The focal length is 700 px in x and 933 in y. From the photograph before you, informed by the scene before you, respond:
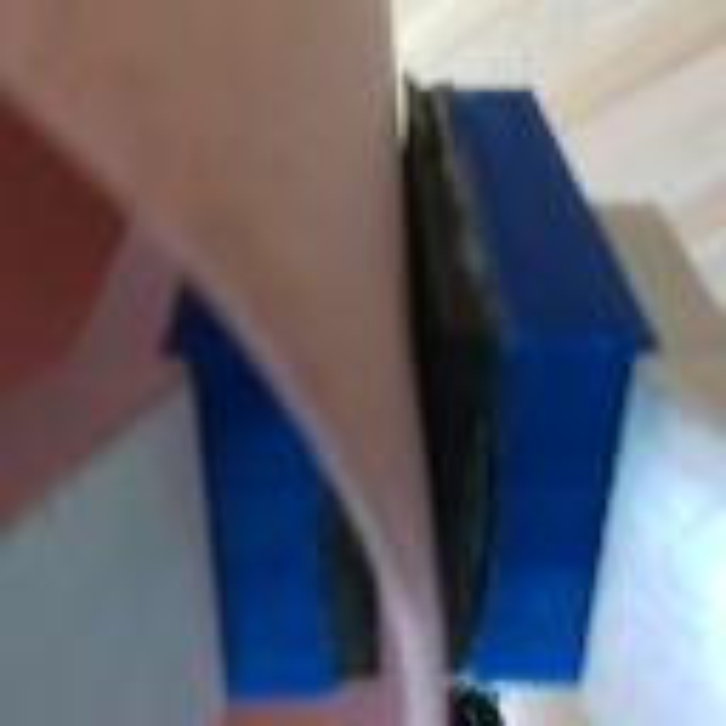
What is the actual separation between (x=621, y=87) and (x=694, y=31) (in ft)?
0.157

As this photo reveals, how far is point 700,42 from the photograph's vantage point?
0.439 meters

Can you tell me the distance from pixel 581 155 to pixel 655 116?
0.160ft

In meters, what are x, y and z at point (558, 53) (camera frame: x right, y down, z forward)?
(0.122, -0.144, 0.441)

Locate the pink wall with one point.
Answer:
[297,314]

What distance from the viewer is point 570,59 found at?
443 mm

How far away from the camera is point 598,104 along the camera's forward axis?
457 mm

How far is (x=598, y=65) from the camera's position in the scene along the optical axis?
44.5 centimetres

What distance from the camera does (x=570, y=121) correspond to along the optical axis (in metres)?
0.461

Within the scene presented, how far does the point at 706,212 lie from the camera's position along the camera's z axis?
0.494 m

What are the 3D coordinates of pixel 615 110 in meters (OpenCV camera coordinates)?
(0.163, -0.122, 0.459)

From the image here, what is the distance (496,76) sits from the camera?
44.6 centimetres

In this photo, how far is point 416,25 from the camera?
428 mm

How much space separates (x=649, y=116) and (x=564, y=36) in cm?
7.4
